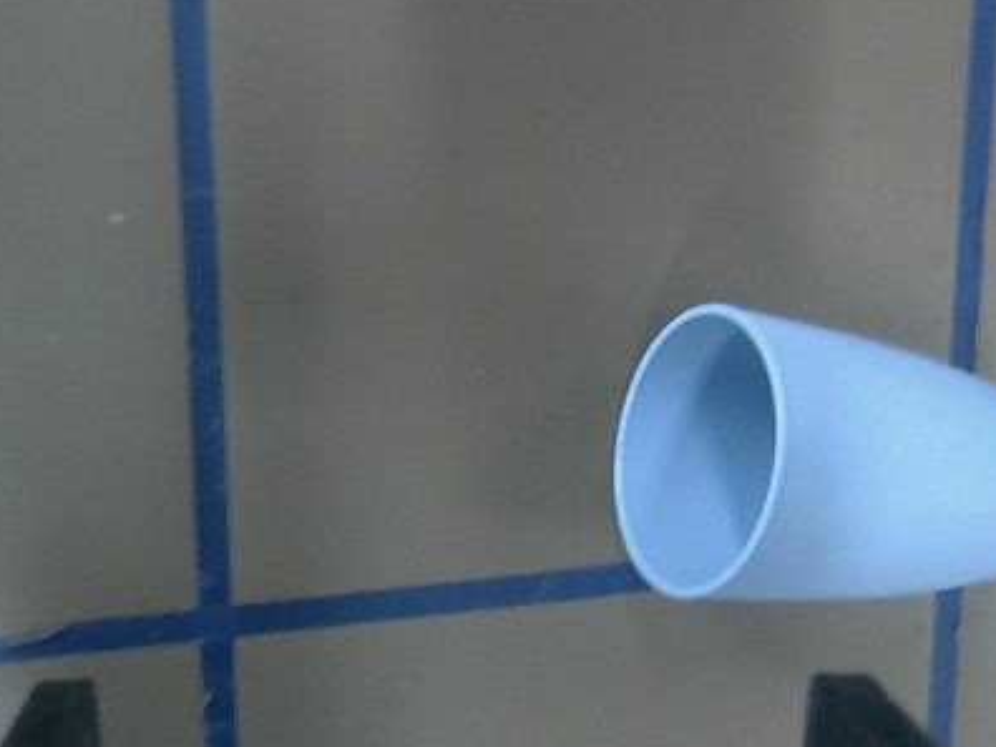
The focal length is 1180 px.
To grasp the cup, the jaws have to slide right.
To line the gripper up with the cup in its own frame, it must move 4 millimeters up.
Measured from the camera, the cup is 280 millimeters away.
